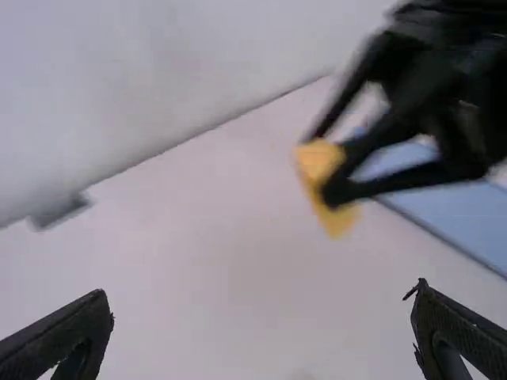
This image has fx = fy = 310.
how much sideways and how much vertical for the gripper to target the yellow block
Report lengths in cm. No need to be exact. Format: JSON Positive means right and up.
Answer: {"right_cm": 3, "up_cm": 2}
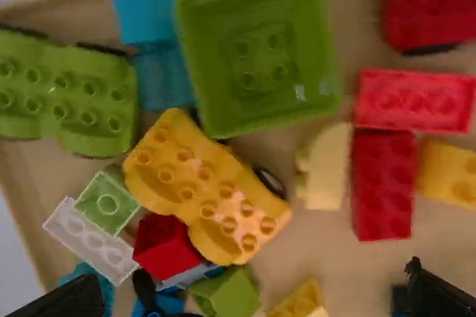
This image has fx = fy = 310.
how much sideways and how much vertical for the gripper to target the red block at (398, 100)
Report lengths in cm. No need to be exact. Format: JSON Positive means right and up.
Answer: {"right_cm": 8, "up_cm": 3}
